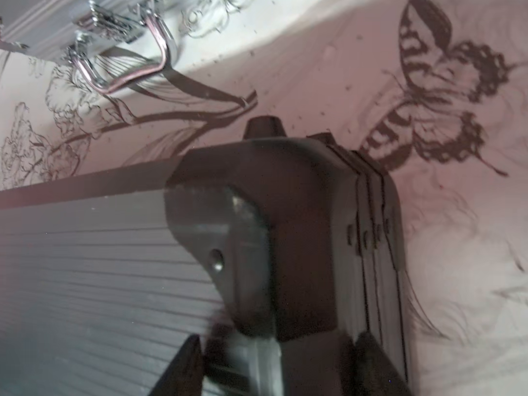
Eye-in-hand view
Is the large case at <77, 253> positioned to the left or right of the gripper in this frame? left
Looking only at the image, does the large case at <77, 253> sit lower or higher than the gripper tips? higher
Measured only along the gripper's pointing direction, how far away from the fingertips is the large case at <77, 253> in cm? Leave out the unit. 4.1
